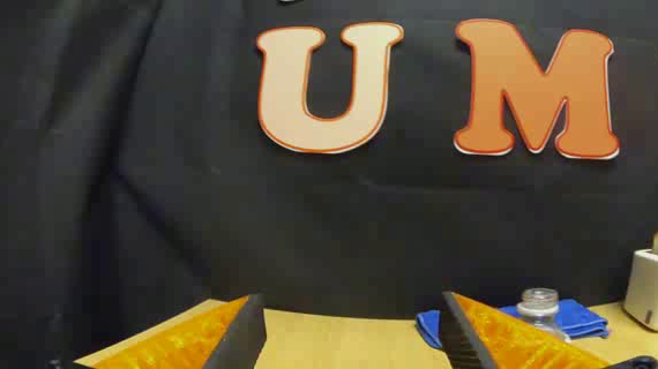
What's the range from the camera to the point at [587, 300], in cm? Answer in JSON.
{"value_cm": 68.9}

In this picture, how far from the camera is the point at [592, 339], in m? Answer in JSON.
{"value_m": 0.517}

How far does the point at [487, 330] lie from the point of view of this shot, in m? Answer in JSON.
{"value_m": 0.117}

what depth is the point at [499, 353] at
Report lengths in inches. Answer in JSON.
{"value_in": 3.9}

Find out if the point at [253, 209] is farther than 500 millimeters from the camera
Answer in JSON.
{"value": true}

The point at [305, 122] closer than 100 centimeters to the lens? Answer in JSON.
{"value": true}

